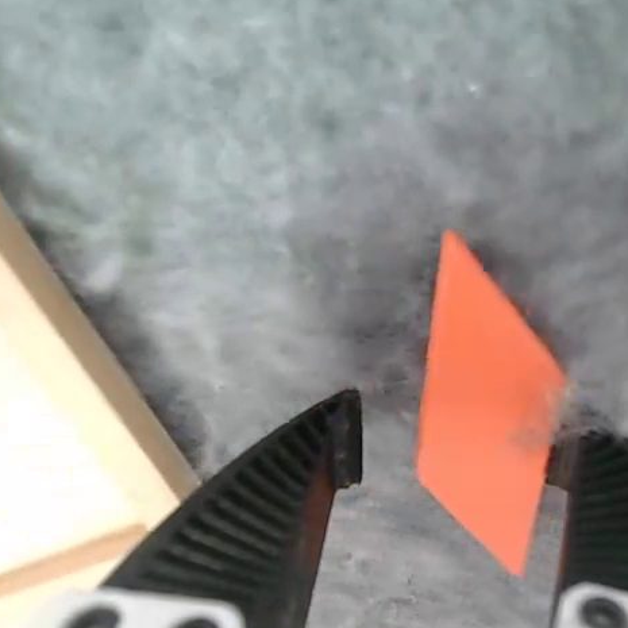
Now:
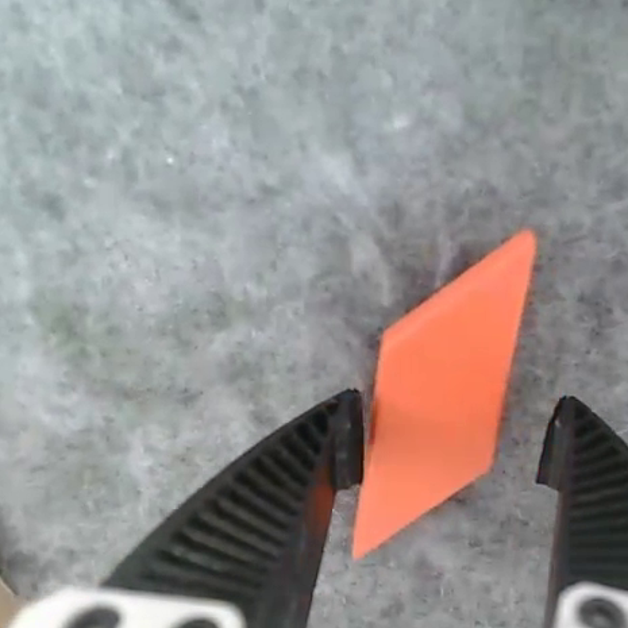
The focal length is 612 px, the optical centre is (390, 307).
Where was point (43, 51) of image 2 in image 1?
out of view
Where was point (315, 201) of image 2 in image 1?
[623, 160]
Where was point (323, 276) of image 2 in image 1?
[607, 244]
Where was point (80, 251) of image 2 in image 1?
[347, 185]
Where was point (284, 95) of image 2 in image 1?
[623, 28]
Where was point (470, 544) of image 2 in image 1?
out of view
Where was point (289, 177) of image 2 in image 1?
[601, 128]
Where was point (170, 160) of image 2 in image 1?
[471, 92]
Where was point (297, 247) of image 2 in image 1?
[588, 209]
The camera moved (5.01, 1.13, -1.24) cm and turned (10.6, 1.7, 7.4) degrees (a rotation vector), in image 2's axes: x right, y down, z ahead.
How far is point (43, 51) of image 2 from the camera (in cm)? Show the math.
Match in image 1: out of view, so can't triangulate
Depth by eye ≈ 11.6 cm
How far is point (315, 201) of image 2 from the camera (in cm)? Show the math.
Match in image 1: (623, 160)
Lens distortion: small
With the camera's turn undone = (623, 160) rotated by (-10.6, -1.7, -7.4) degrees = (583, 250)
Shift in x = 583 - 315 = 268 px
Pixels from centre = 583 - 390 = 193 px
Depth = (focal length * move right - pixels from centre * move ahead) / shift = (612 * 5.01 - 193 * (-1.24)) / 268 = (3066.12 - (-239.32)) / 268 = 3305.44 / 268 = 12.3 cm
